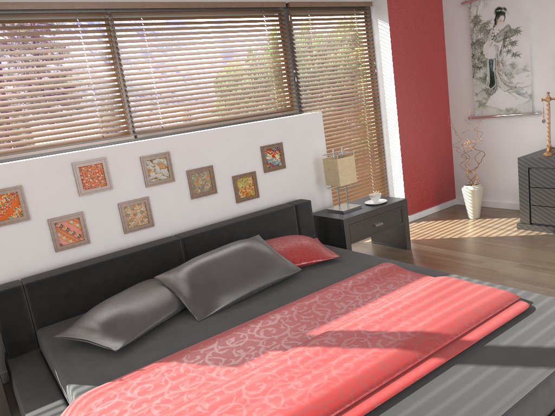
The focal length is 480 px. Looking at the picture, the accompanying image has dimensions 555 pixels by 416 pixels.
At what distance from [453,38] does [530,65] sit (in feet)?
2.73

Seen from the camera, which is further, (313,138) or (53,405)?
(313,138)

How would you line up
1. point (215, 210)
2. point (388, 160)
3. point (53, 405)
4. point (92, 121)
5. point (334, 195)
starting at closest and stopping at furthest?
point (53, 405), point (92, 121), point (215, 210), point (334, 195), point (388, 160)

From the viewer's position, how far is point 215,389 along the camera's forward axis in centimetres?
169

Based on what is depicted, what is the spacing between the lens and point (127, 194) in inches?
119

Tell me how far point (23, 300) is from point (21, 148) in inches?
37.4

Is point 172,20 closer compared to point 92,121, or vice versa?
point 92,121

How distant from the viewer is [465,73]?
4724 millimetres

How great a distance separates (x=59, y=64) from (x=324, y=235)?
7.17 ft

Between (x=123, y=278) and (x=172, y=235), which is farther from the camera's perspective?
(x=172, y=235)

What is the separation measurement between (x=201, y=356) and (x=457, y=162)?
3923 millimetres

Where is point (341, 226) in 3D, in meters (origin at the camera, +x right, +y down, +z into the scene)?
(0.47, 0.13, 3.53)

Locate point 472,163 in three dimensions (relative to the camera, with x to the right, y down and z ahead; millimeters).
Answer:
(1989, -450, 4893)

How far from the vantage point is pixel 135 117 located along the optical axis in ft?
10.7

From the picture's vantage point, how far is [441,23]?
4765 millimetres

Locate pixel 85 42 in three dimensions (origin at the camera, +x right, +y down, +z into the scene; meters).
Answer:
(-1.22, -1.06, 3.07)

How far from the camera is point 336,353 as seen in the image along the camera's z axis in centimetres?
181

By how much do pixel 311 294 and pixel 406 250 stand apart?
174 cm

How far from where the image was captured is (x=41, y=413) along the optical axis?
6.59 ft

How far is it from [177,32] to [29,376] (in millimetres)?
2426

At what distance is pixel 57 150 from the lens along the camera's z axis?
3.01 metres

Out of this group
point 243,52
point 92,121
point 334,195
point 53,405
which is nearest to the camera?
point 53,405

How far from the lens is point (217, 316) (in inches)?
95.2
